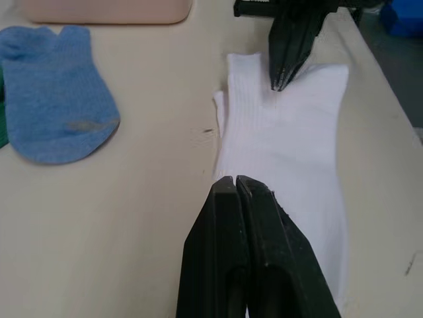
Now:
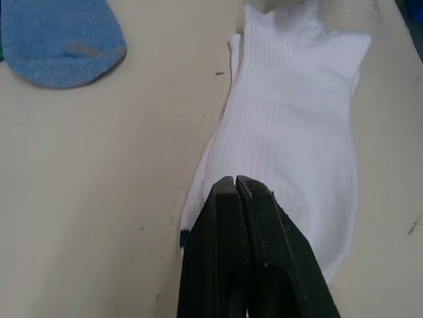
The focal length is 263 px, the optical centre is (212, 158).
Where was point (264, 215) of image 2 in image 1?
on the gripper
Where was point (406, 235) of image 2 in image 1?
[403, 276]
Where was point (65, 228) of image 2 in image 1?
[76, 307]
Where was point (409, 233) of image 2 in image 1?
[405, 273]
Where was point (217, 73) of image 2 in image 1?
[205, 131]
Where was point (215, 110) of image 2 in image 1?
[206, 168]
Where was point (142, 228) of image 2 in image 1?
[148, 299]
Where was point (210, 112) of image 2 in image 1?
[202, 171]
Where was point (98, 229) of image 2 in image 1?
[106, 304]
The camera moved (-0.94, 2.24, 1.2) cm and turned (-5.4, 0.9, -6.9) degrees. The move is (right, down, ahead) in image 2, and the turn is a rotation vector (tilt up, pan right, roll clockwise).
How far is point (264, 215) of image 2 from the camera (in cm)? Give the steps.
Same point in image 1: it moves with the camera, so can't triangulate
Depth by eye ~ 6.7 cm
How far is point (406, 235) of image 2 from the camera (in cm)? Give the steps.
Same point in image 1: (403, 276)
Lens distortion: small
With the camera's turn undone = (403, 276) rotated by (5.4, -0.9, 6.9) degrees = (376, 267)
Shift in y = 267 - 235 = 32 px
Pixels from centre = 267 - 158 = 109 px
Depth = (focal length * move down - pixels from centre * move ahead) / shift = (263 * 2.24 - 109 * 1.2) / 32 = (589.12 - 130.8) / 32 = 458.32 / 32 = 14.3 cm
